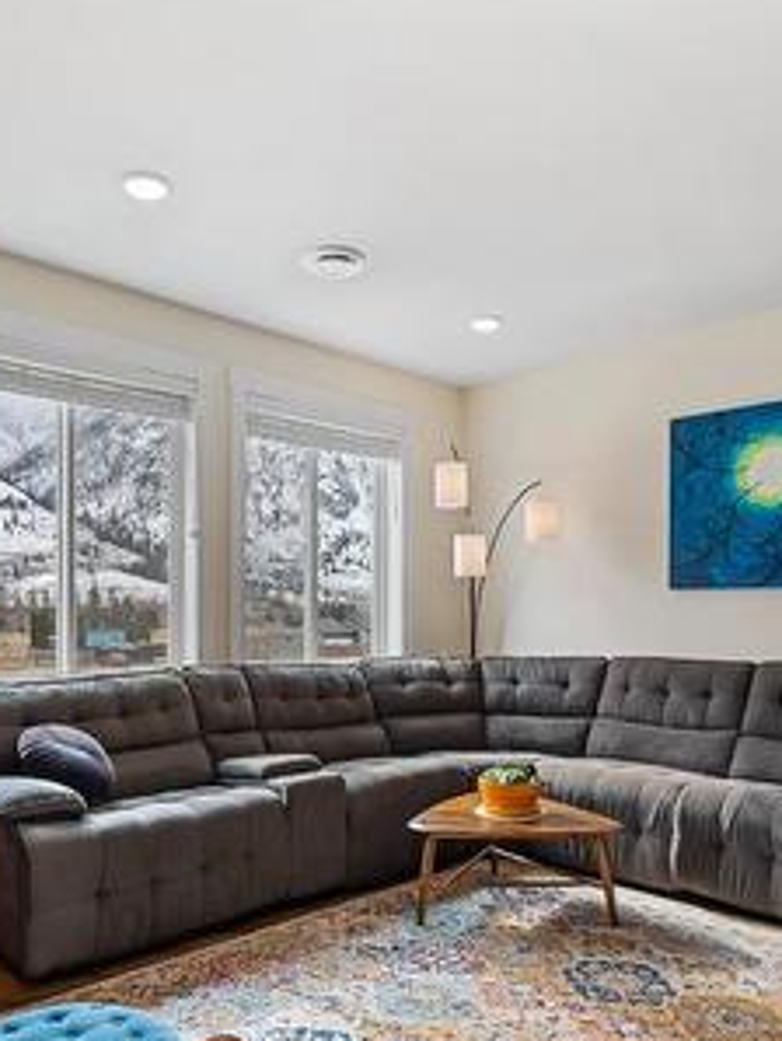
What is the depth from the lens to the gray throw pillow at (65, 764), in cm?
312.3
